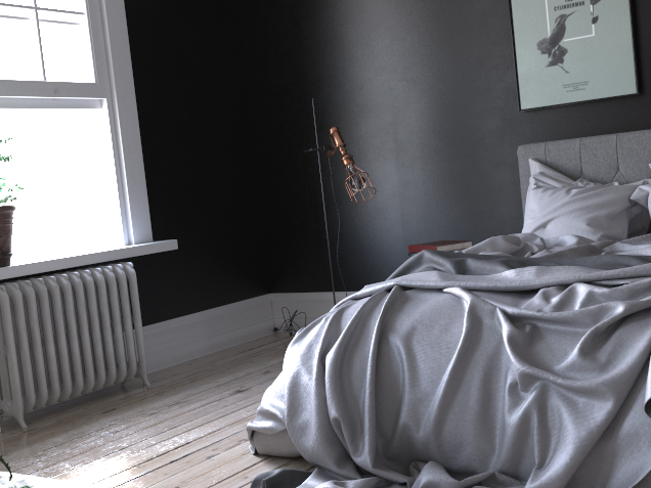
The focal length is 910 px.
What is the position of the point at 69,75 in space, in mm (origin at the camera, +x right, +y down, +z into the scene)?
(-1641, -1081, 5797)

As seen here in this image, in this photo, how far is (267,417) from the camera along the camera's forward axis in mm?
3913

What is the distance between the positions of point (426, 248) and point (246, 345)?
6.25 feet

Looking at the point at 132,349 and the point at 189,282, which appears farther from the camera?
the point at 189,282

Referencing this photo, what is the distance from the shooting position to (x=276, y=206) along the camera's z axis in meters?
7.37

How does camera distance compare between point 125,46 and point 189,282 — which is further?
point 189,282

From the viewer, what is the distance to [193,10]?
6927 mm

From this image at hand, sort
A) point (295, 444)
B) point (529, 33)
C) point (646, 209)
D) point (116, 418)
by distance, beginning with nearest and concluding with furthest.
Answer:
point (295, 444), point (116, 418), point (646, 209), point (529, 33)

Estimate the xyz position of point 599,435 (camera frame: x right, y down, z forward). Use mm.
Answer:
(914, 639, 3038)

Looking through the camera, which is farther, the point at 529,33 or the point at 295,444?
the point at 529,33

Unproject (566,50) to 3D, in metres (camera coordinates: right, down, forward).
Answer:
(1.55, -1.24, 5.85)

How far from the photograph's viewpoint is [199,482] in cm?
380

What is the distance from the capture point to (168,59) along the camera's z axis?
667cm

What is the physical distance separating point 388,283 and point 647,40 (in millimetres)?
2712

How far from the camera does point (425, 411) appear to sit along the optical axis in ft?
11.3

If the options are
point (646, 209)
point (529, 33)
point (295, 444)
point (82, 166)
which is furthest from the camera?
point (82, 166)

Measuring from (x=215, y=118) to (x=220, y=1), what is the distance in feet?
3.11

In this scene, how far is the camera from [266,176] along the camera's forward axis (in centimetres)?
740

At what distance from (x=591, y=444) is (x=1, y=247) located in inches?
136

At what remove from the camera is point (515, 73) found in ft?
19.9

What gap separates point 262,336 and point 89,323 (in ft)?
6.38

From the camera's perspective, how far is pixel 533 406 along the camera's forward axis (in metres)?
3.20

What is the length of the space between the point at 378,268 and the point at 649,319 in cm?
382
